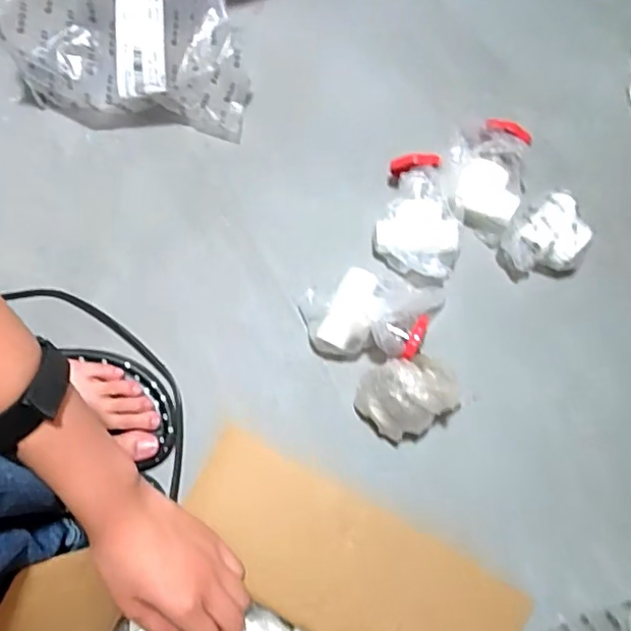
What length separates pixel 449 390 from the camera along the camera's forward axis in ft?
1.525

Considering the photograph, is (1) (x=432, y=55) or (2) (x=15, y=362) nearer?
(2) (x=15, y=362)

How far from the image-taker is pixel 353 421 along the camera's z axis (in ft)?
1.681

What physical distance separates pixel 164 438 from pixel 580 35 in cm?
55.8

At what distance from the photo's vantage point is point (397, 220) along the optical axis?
20.42 inches

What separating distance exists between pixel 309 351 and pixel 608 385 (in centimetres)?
27.3

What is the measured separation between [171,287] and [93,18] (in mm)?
237

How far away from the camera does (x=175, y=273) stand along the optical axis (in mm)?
528

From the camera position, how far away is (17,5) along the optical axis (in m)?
0.455

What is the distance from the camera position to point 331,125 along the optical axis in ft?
1.868

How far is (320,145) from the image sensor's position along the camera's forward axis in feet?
1.847

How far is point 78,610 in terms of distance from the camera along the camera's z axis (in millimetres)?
389

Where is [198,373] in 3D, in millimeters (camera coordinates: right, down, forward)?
(-104, 51, 512)

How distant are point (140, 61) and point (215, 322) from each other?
9.16 inches

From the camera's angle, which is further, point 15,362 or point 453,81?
point 453,81

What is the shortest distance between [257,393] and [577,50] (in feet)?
1.519

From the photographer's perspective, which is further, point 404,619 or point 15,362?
point 404,619

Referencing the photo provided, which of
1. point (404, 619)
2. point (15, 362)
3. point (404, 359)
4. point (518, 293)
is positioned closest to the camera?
point (15, 362)

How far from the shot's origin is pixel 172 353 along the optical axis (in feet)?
1.687

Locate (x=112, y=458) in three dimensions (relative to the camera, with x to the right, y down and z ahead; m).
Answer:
(-0.129, 0.091, 0.366)

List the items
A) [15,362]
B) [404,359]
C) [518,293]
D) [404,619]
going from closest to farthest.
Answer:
[15,362] → [404,619] → [404,359] → [518,293]

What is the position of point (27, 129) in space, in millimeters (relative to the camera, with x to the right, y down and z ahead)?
(-278, -179, 556)

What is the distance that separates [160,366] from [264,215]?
0.169m
